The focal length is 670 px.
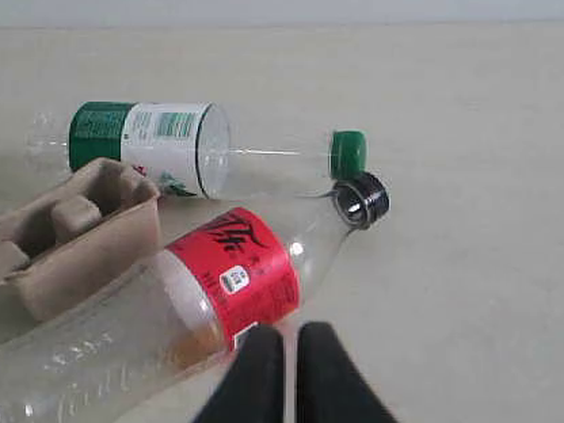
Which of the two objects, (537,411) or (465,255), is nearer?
(537,411)

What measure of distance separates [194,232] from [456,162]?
0.691 ft

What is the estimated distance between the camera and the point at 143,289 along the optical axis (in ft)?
1.04

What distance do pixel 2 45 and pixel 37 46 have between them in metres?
0.04

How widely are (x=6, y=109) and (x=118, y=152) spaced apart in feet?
0.74

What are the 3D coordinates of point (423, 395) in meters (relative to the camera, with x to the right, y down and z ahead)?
(0.067, 0.086, 0.317)

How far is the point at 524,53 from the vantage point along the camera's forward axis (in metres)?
0.57

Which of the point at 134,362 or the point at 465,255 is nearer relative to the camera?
the point at 134,362

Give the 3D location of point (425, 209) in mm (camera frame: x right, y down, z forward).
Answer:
(91, -1, 424)

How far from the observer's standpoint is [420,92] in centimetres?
54.1

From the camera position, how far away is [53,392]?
0.30 metres

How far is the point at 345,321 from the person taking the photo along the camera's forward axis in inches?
14.10

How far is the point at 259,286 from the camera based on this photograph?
1.057 ft

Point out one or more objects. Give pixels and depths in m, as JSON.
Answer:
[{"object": "red-label bottle", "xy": [132, 343], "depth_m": 0.309}]

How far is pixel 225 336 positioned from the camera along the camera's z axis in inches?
12.60

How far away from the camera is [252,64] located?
61.8 centimetres

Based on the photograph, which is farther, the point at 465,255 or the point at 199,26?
the point at 199,26

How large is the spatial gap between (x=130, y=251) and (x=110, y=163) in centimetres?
6.2
